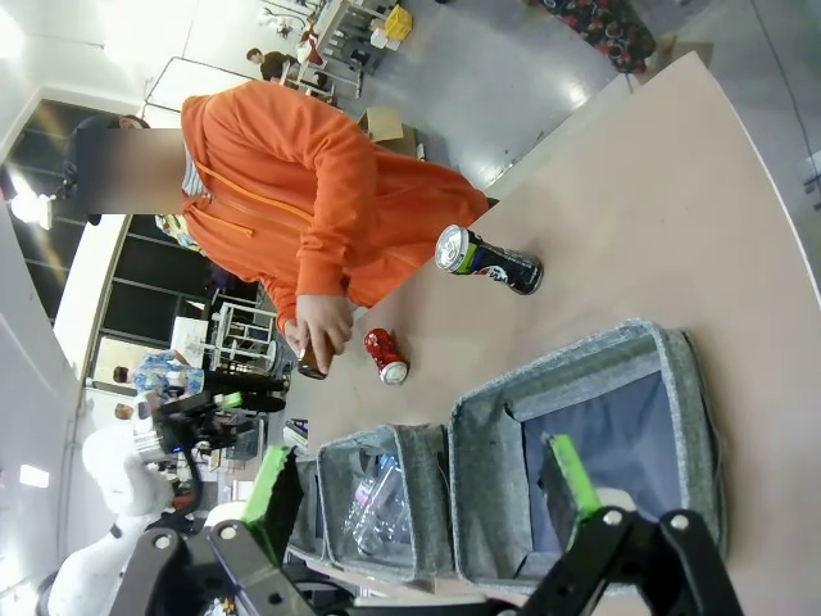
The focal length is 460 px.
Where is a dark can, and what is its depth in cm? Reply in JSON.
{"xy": [488, 261], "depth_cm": 53.9}
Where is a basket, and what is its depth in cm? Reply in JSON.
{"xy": [693, 438], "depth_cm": 29.3}
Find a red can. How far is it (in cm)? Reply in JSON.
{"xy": [382, 356], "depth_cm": 84.5}
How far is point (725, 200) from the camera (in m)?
0.356
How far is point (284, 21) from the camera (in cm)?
435.5
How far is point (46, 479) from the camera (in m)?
3.893
